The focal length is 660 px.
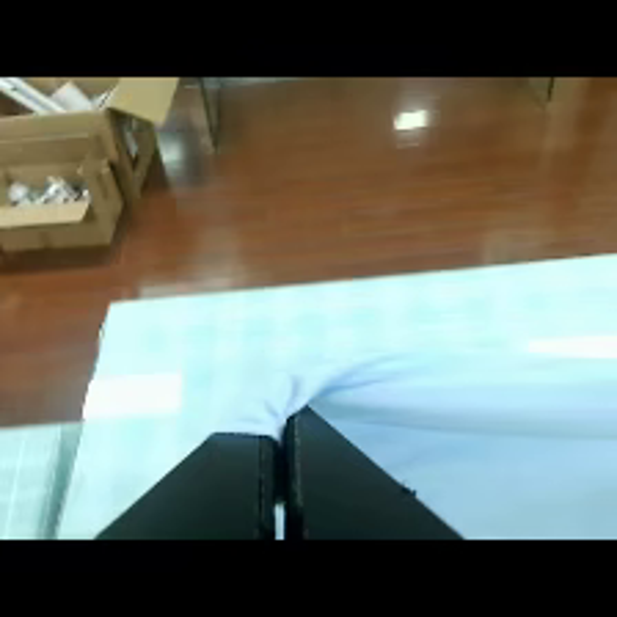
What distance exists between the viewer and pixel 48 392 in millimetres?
1501

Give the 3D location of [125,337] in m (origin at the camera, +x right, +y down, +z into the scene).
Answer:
(-0.238, 0.027, 0.974)

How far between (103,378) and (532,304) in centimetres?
60.3

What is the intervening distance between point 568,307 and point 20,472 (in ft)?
2.495

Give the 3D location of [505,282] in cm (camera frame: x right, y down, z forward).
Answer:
(31.0, -5.3, 94.2)

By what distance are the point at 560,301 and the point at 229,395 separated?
0.467 metres

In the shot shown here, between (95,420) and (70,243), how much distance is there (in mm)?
1156

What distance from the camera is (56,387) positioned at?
1.511 meters

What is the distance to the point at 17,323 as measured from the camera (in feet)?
5.522

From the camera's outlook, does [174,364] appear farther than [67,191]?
No

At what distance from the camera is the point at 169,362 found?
0.929m

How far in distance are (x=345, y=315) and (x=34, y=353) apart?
37.95 inches

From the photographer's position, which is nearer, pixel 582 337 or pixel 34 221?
pixel 582 337

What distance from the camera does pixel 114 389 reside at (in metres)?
0.909

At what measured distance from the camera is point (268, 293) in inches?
38.91

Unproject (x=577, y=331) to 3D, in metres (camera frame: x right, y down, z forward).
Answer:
(0.379, 0.017, 0.866)

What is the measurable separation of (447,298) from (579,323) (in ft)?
0.573

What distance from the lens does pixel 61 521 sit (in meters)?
0.781

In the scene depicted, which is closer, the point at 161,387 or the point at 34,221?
the point at 161,387

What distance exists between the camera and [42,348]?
1.611 meters

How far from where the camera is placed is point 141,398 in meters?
0.892
